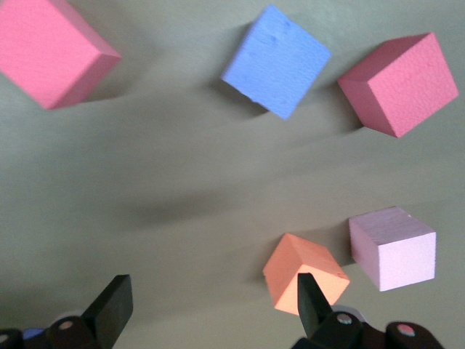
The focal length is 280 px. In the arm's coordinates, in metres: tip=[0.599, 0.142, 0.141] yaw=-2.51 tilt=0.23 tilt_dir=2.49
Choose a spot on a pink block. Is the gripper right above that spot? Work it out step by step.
Pink block: pixel (402, 83)
Spot straight below the gripper: (213, 187)
Error right in the image ≈ 0.155 m
Error up in the image ≈ 0.105 m
Image right, in the arm's axes = (cos(yaw), sin(yaw)) = (cos(-2.51), sin(-2.51)) = (-0.807, -0.590)
Image up, in the arm's axes = (-sin(yaw), cos(yaw)) = (0.590, -0.807)
Move = error right * image right + error up * image up = 0.155 * (-0.807, -0.590) + 0.105 * (0.590, -0.807) = (-0.063, -0.176) m
Goal = tip + move = (0.599, 0.142) + (-0.063, -0.176) = (0.536, -0.034) m
Length of the move = sqrt((-0.063)^2 + (-0.176)^2) = 0.187 m
Lined up (within 0.02 m)? 0.187 >= 0.02, so no
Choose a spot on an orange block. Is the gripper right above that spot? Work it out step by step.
Orange block: pixel (296, 254)
Spot straight below the gripper: (213, 187)
Error right in the image ≈ 0.083 m
Error up in the image ≈ -0.063 m
Image right, in the arm's axes = (cos(yaw), sin(yaw)) = (cos(-2.51), sin(-2.51)) = (-0.807, -0.590)
Image up, in the arm's axes = (-sin(yaw), cos(yaw)) = (0.590, -0.807)
Move = error right * image right + error up * image up = 0.083 * (-0.807, -0.590) + (-0.063) * (0.590, -0.807) = (-0.104, 0.002) m
Goal = tip + move = (0.599, 0.142) + (-0.104, 0.002) = (0.495, 0.144) m
Length of the move = sqrt((-0.104)^2 + 0.002^2) = 0.104 m
Lined up (within 0.02 m)? 0.104 >= 0.02, so no
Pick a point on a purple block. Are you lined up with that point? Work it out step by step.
Purple block: pixel (393, 245)
Spot straight below the gripper: (213, 187)
Error right in the image ≈ 0.175 m
Error up in the image ≈ -0.047 m
Image right, in the arm's axes = (cos(yaw), sin(yaw)) = (cos(-2.51), sin(-2.51)) = (-0.807, -0.590)
Image up, in the arm's axes = (-sin(yaw), cos(yaw)) = (0.590, -0.807)
Move = error right * image right + error up * image up = 0.175 * (-0.807, -0.590) + (-0.047) * (0.590, -0.807) = (-0.169, -0.065) m
Goal = tip + move = (0.599, 0.142) + (-0.169, -0.065) = (0.430, 0.077) m
Length of the move = sqrt((-0.169)^2 + (-0.065)^2) = 0.181 m
Lined up (within 0.02 m)? 0.181 >= 0.02, so no
